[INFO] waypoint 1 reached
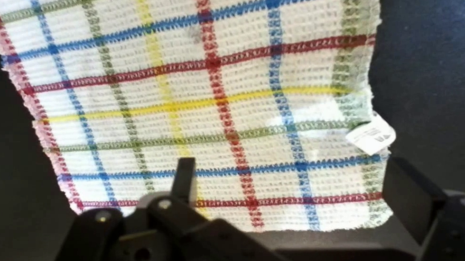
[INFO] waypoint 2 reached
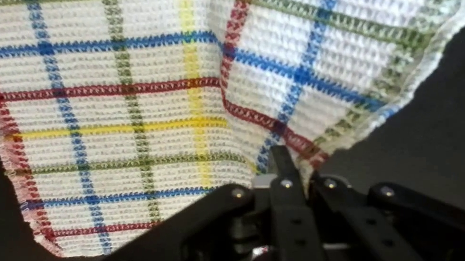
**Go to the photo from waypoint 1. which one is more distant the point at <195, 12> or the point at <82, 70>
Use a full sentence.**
Comparing the point at <82, 70> and the point at <195, 12>, the more distant object is the point at <82, 70>.

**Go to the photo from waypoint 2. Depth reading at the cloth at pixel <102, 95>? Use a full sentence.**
The distance from the camera to the cloth at pixel <102, 95> is 22.4 cm.

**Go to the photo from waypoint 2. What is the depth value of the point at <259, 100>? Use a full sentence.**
Measured from the camera, the point at <259, 100> is 18.5 cm away.

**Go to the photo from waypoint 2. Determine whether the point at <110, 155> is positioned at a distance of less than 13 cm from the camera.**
No

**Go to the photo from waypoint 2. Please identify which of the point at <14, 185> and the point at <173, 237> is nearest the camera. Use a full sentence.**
Between the point at <14, 185> and the point at <173, 237>, the lens is nearest to the point at <173, 237>.

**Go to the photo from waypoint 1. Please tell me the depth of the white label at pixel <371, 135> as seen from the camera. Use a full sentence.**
The white label at pixel <371, 135> sits 21.8 cm from the camera.

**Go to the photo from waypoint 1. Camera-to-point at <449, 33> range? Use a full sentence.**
The range from the camera to the point at <449, 33> is 19.1 cm.

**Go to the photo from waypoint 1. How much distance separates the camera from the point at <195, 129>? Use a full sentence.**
Looking through the camera, the point at <195, 129> is about 26.0 cm away.

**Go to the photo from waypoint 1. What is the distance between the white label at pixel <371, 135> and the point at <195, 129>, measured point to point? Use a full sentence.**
The segment joining the white label at pixel <371, 135> and the point at <195, 129> has a length of 12.2 cm.

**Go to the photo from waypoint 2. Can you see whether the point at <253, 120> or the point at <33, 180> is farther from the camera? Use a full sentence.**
Out of the point at <253, 120> and the point at <33, 180>, the one further from the camera is the point at <33, 180>.

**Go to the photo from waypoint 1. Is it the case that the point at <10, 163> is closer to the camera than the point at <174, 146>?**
No

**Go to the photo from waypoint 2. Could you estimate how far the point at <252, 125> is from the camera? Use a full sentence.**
From the look of it, the point at <252, 125> is 19.6 cm from the camera.

